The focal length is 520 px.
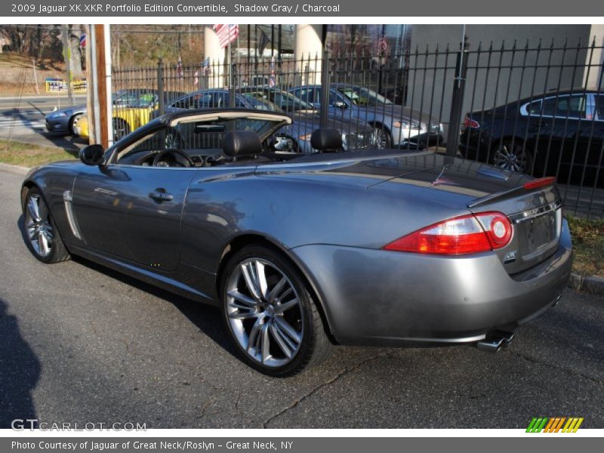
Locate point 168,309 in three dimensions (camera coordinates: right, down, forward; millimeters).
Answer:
(-1023, 634, 4023)

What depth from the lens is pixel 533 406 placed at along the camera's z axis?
274 centimetres

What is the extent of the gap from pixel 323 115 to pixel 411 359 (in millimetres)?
5537

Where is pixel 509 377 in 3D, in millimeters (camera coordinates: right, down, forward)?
(1200, 872, 3035)

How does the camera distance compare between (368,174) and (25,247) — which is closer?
(368,174)

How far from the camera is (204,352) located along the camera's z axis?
334 cm

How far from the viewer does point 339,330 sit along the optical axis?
268cm

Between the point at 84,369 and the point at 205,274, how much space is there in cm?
90

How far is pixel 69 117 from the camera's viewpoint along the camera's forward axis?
52.1ft

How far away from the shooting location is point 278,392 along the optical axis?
2885mm

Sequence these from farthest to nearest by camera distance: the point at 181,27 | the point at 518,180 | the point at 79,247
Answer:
the point at 181,27 → the point at 79,247 → the point at 518,180

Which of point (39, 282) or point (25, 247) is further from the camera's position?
point (25, 247)

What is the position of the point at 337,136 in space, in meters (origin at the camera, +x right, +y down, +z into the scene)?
(0.28, -0.69, 4.03)

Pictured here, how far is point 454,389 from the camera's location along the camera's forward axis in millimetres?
2896

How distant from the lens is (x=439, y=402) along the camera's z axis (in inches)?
109

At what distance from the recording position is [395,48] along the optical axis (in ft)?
61.2

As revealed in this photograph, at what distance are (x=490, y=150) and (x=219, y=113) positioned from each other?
20.5 ft

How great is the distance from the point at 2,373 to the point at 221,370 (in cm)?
127

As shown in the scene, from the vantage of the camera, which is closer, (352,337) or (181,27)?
(352,337)

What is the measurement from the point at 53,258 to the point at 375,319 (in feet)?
11.8

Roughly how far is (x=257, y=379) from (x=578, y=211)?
5548 millimetres

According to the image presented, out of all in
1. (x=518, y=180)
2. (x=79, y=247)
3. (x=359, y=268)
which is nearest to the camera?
(x=359, y=268)

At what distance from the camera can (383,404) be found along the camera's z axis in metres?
2.76
